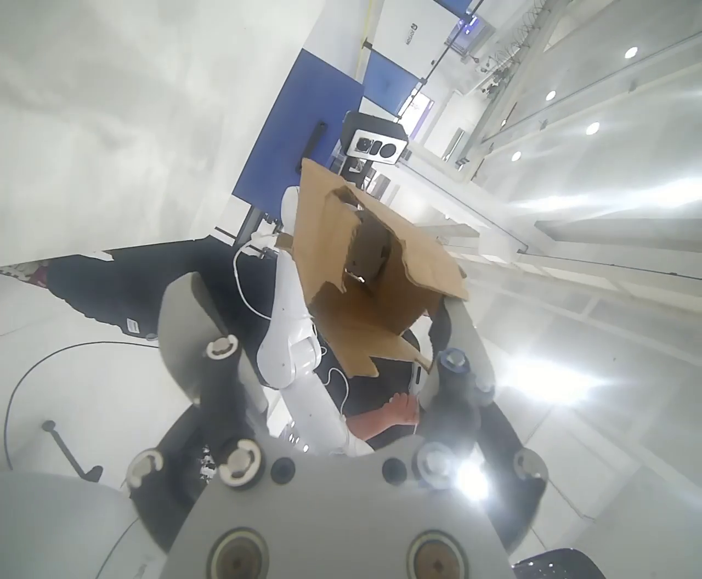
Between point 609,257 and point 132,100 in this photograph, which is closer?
point 132,100

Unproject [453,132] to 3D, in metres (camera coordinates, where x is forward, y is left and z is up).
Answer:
(5.786, -2.535, 3.534)

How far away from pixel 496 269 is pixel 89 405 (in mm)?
7230

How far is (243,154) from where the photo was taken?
54.9cm

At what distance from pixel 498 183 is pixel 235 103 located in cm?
700.1

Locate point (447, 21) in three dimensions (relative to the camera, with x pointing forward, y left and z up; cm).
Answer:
(281.6, -123.6, 312.1)

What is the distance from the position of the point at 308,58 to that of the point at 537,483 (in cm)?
83.3

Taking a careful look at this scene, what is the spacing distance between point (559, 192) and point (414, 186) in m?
2.69

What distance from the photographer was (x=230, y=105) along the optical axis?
0.41 metres

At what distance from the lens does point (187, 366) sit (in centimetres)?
8.1

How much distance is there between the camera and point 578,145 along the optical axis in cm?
420.8

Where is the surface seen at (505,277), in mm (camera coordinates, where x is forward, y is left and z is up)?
(6067, -3871, 281)

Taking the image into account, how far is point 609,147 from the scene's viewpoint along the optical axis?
373.4cm

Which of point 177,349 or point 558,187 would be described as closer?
point 177,349

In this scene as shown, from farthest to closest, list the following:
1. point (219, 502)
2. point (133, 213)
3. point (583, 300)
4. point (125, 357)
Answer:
point (583, 300), point (125, 357), point (133, 213), point (219, 502)

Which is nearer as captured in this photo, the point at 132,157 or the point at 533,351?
the point at 132,157

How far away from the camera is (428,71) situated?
3.66 meters

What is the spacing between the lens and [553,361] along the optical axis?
4841 mm

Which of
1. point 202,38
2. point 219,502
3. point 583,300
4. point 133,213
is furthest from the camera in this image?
point 583,300

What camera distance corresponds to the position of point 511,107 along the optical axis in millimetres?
5110

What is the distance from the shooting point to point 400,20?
3.13m

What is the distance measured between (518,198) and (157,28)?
22.190ft

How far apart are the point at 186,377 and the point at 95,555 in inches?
14.40
